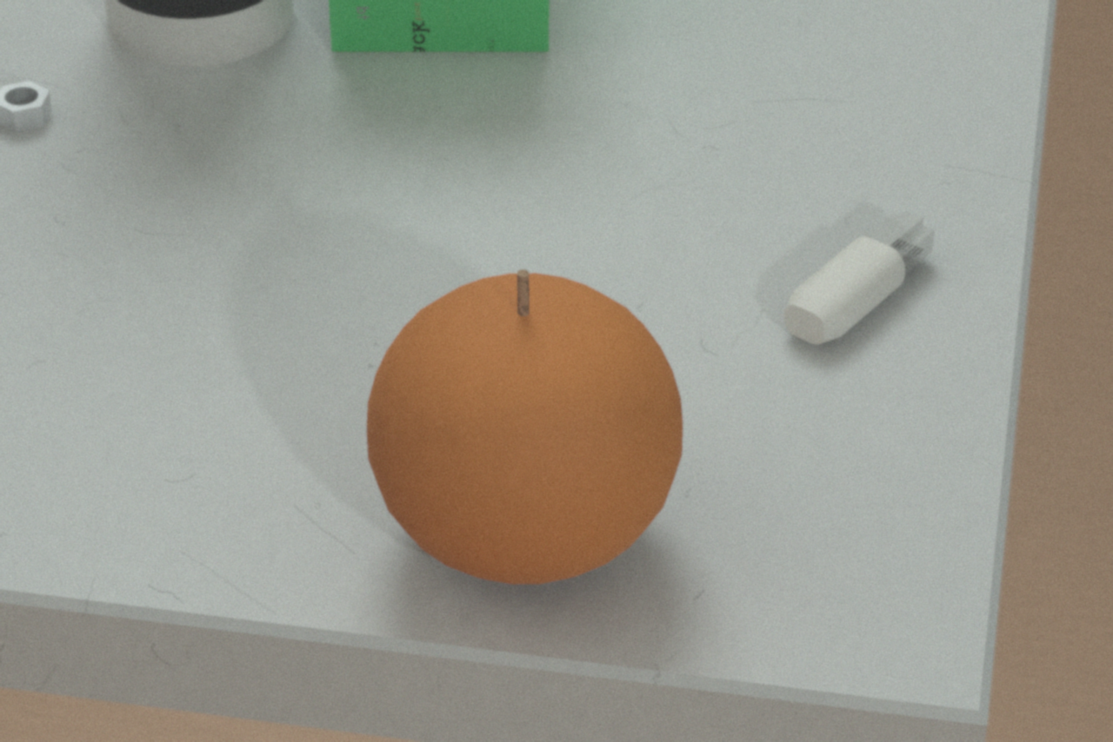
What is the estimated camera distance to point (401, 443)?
61.5 cm

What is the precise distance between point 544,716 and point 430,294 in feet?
0.431

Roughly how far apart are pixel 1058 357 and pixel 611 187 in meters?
1.241

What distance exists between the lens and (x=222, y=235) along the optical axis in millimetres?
745

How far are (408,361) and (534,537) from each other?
45 millimetres

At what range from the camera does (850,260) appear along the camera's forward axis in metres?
0.717

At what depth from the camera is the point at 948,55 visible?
80.9 centimetres

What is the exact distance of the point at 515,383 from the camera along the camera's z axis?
607 mm

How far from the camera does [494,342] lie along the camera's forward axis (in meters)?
0.612

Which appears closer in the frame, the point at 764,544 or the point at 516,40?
the point at 764,544

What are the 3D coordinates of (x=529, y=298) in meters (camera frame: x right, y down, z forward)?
(-0.006, -0.015, 0.616)

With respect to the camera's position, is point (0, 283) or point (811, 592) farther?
point (0, 283)

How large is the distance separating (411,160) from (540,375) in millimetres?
176

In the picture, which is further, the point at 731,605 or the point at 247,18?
the point at 247,18

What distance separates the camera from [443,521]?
0.616 m

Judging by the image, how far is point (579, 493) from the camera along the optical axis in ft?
1.998

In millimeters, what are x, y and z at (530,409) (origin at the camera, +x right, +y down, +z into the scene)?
(-5, 8, 605)

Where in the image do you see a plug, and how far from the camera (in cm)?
[857,279], 71.1 cm
